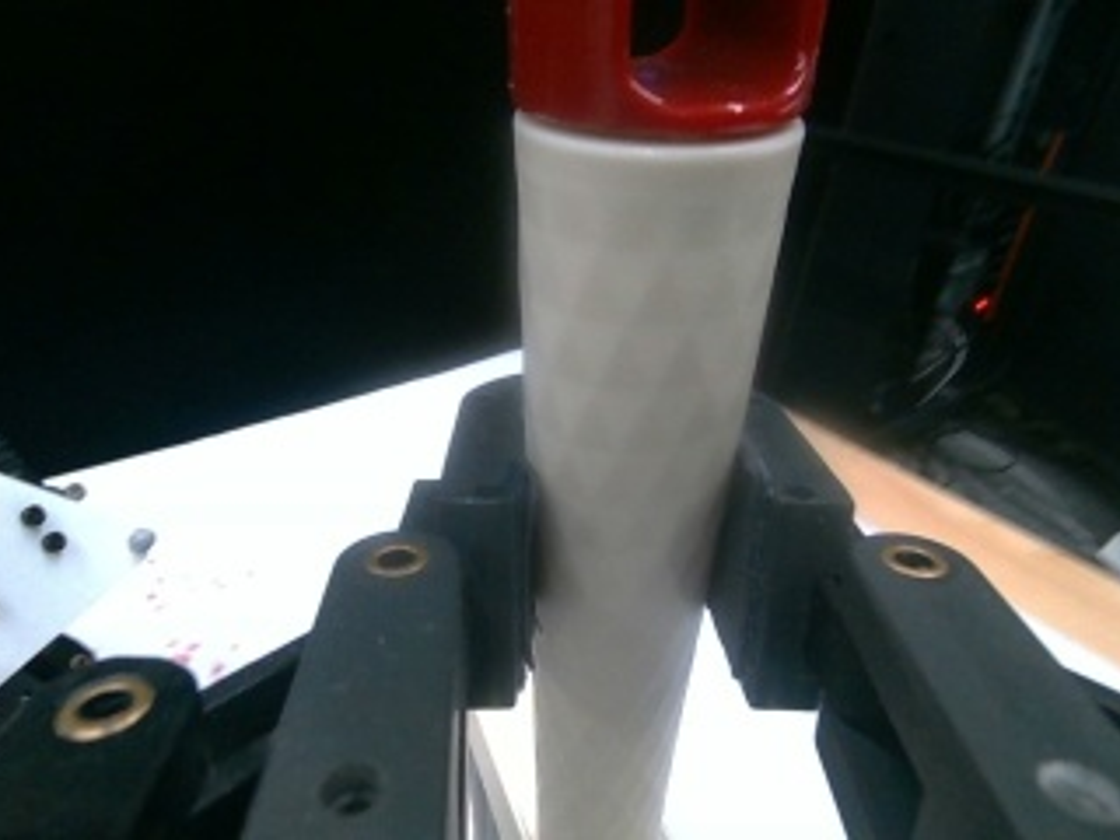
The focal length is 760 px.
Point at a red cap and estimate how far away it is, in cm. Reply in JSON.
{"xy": [719, 85], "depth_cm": 6.3}
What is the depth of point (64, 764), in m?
0.052
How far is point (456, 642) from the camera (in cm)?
6.1
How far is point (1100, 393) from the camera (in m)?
1.532
